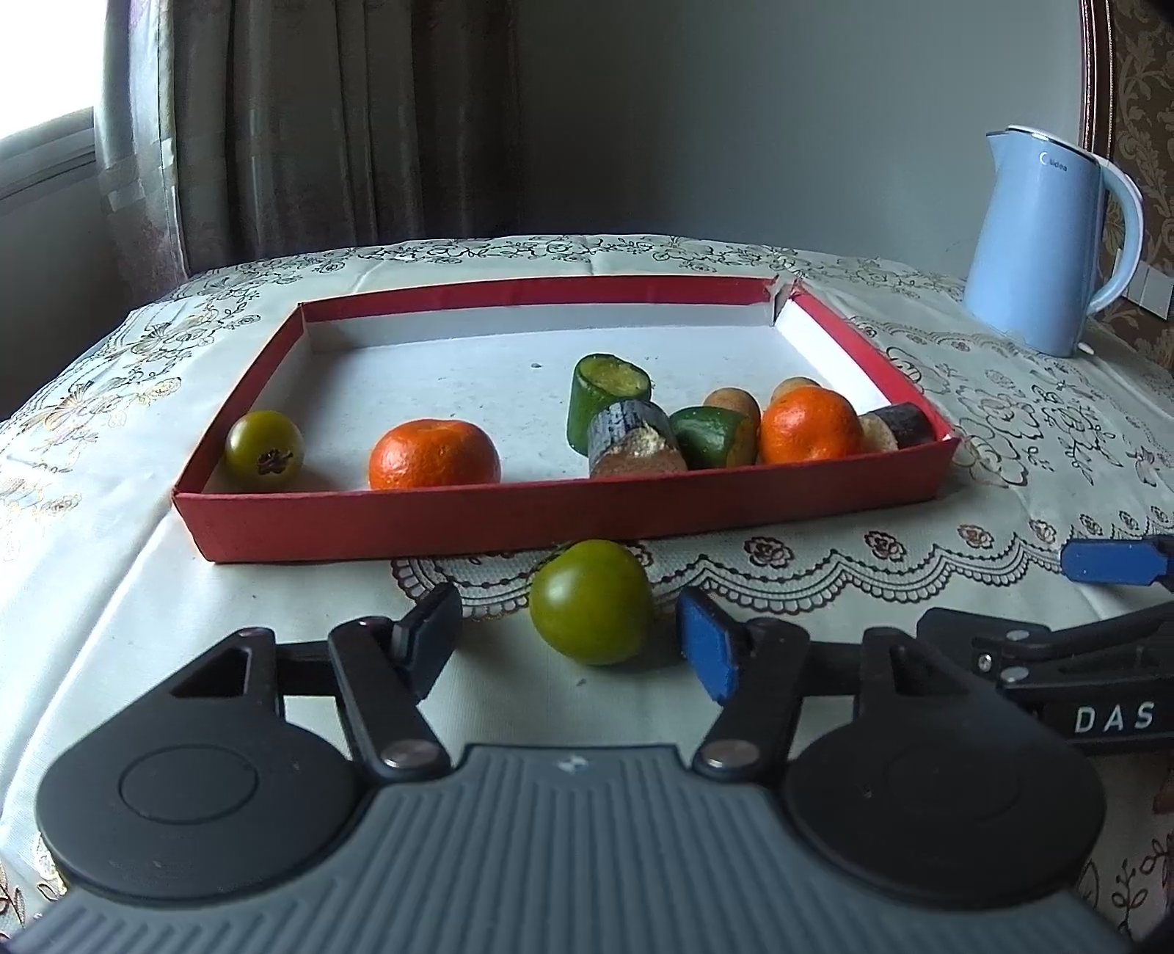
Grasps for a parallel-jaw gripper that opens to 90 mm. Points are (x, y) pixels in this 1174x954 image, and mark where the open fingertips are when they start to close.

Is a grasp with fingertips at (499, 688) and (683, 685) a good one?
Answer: No

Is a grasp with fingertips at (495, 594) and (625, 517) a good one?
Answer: No

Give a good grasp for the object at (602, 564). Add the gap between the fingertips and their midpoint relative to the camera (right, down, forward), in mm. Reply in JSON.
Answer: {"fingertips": [[491, 619], [684, 630]], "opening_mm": 56, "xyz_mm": [5, 47, 152]}

